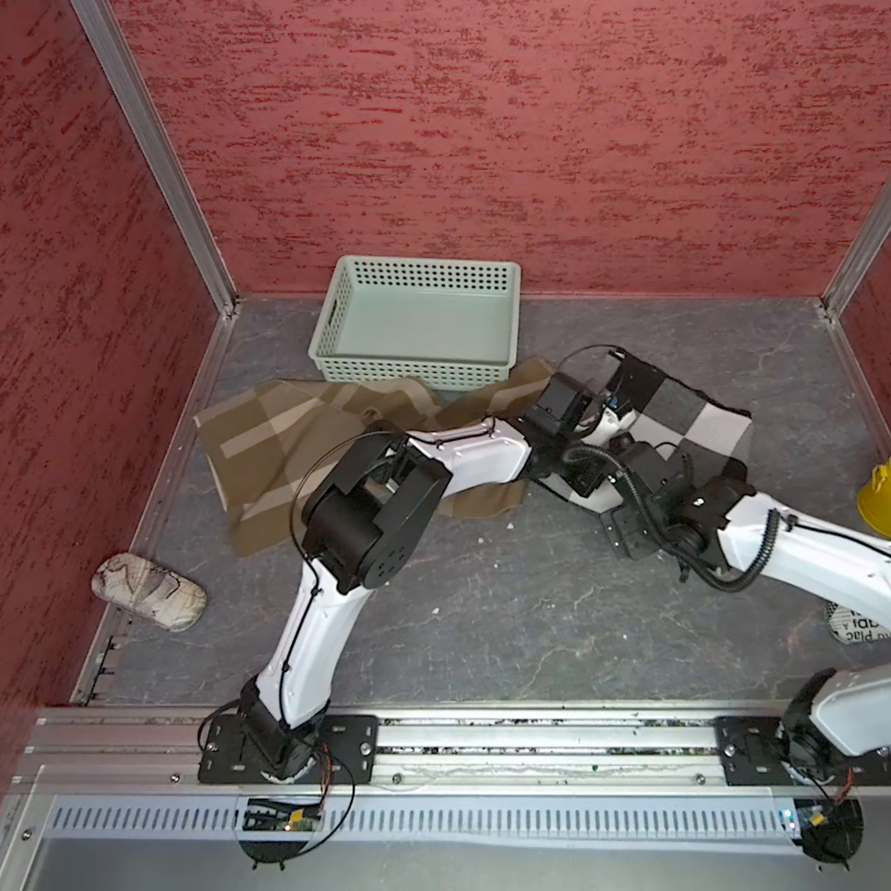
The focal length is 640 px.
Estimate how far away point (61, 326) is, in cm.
81.0
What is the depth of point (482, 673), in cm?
81.4
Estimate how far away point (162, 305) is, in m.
1.052
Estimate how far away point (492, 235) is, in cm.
114.7
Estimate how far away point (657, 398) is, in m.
1.075
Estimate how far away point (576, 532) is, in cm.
93.9
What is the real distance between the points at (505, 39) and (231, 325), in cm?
73.7
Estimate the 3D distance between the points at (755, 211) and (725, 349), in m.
0.247
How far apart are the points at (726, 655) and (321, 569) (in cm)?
55.5
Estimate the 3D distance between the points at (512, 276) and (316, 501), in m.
0.691
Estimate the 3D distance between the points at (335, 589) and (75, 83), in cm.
74.8
